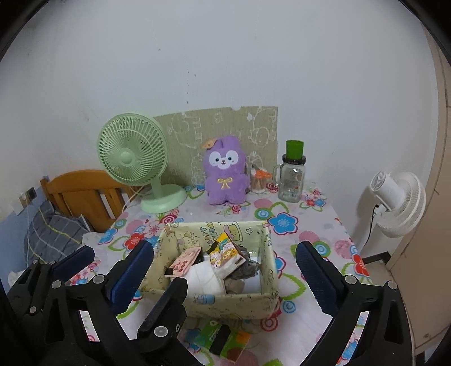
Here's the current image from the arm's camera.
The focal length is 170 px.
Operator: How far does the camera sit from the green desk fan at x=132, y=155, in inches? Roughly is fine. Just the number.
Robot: 15
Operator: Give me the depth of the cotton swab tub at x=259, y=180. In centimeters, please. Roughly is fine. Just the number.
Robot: 55
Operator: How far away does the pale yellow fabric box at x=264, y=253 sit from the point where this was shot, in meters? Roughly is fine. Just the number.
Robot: 0.27
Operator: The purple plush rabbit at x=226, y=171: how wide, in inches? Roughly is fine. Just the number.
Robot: 5
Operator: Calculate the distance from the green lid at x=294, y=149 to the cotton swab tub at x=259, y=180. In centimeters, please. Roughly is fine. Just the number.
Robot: 16
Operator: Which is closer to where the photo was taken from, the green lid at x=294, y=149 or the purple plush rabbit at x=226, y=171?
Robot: green lid
